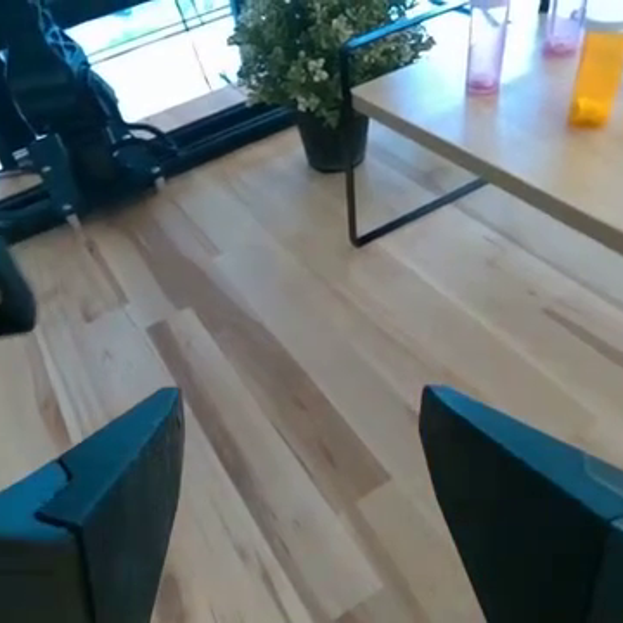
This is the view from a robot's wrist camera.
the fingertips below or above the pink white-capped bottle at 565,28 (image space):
Below.
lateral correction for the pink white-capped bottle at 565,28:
Right.
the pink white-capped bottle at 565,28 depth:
0.399 meters.
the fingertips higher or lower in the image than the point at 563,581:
Higher.
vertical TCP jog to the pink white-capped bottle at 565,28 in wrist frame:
Up by 0.107 meters.
